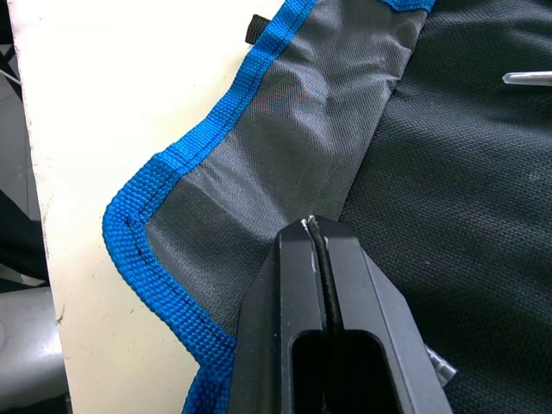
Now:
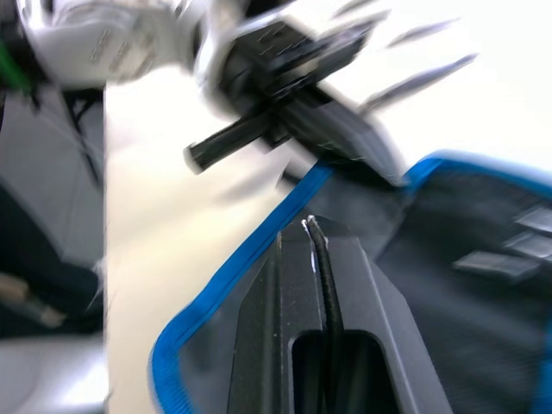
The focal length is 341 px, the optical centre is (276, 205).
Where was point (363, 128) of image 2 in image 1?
out of view
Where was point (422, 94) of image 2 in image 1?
out of view
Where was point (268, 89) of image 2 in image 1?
out of view
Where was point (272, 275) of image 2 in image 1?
on the gripper
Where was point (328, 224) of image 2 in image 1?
on the gripper
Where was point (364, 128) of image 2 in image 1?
out of view
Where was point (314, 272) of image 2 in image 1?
on the gripper
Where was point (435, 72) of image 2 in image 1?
out of view
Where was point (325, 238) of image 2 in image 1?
on the gripper
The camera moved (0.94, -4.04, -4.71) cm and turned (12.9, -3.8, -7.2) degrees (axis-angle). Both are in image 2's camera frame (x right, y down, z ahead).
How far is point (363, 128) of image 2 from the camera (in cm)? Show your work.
Same point in image 1: out of view, so can't triangulate
Depth by eye ≈ 16.5 cm
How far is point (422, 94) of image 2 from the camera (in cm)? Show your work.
Same point in image 1: out of view, so can't triangulate
Depth by eye ≈ 25.2 cm
